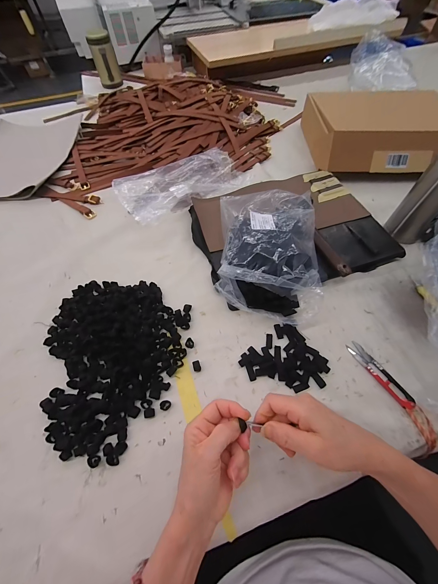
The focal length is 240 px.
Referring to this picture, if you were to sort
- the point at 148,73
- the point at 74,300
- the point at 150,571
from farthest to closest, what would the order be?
1. the point at 148,73
2. the point at 74,300
3. the point at 150,571

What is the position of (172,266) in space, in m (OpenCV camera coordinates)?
(-0.089, -0.050, 0.459)

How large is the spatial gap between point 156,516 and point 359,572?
0.870 ft

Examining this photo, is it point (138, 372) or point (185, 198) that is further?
point (185, 198)

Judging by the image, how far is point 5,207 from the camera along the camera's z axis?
566 mm

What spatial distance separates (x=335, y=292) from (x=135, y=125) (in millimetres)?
727

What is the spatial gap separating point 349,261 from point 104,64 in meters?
1.154

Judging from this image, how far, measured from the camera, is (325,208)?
0.504 m

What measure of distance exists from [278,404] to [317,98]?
0.837 metres

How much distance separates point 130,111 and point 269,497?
976mm

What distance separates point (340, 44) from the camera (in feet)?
2.899

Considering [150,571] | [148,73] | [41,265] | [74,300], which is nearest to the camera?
[150,571]

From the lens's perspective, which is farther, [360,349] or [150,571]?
[360,349]

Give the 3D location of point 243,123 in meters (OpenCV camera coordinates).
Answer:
(0.074, -0.499, 0.691)

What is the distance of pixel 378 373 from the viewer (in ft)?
1.132

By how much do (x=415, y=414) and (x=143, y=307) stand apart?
427mm

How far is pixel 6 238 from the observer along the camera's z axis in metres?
0.513

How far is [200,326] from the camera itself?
1.297 feet

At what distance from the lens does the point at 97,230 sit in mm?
513

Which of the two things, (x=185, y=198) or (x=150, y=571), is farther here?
(x=185, y=198)

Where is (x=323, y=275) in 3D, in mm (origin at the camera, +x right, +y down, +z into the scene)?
(187, -29, 422)

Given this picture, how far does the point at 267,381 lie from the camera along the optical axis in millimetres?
346

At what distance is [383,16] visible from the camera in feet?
3.203
